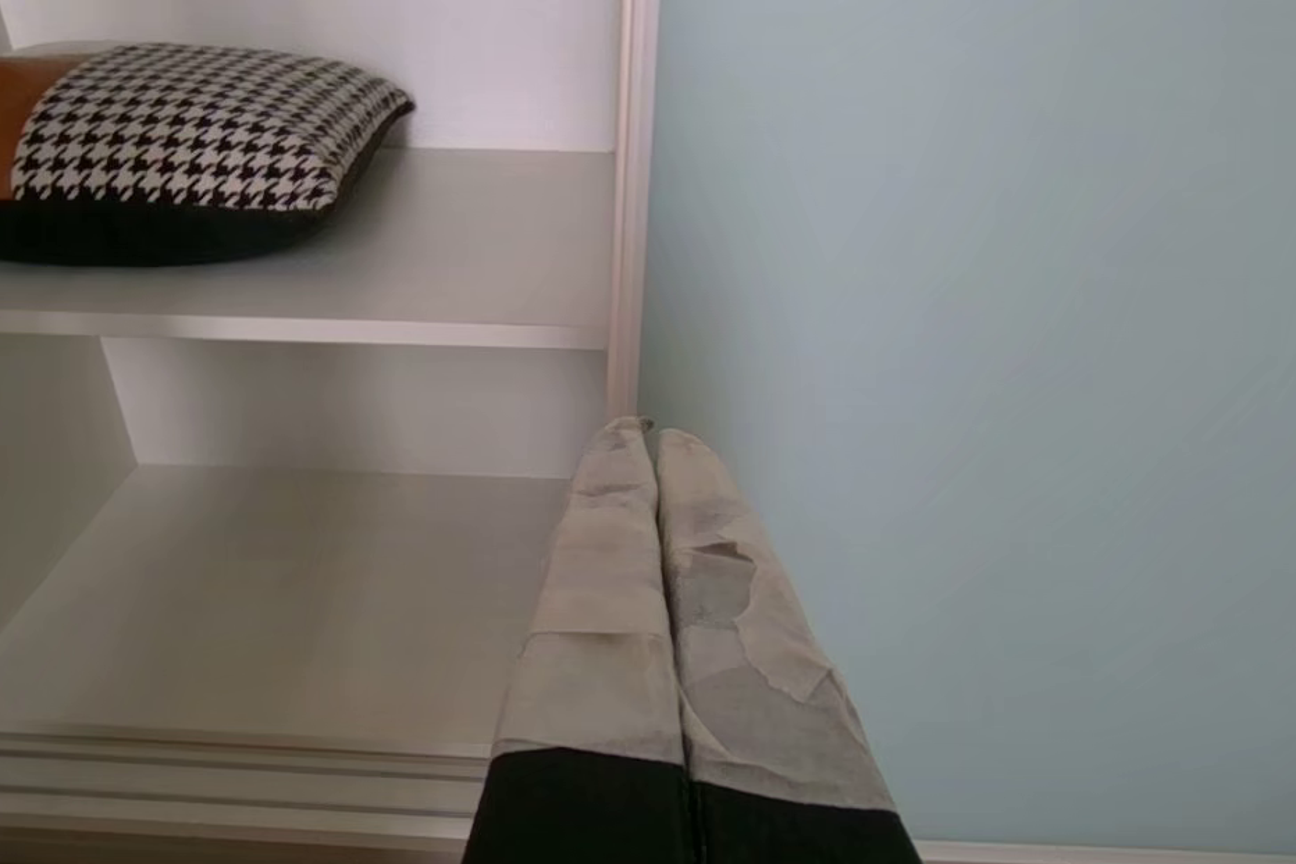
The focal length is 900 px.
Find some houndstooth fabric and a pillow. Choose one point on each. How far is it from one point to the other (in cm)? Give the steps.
Houndstooth fabric: pixel (216, 127), depth: about 63.7 cm
Pillow: pixel (135, 155), depth: about 62.6 cm
Difference in the image plane: about 5.8 cm
Depth difference = 63.7 - 62.6 = 1.1 cm
Distance = sqrt(difference in the image plane^2 + depth difference^2) = sqrt(5.8^2 + 1.1^2) = 5.9 cm
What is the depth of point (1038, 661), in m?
0.653
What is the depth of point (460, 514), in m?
1.134
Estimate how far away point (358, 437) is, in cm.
118.8
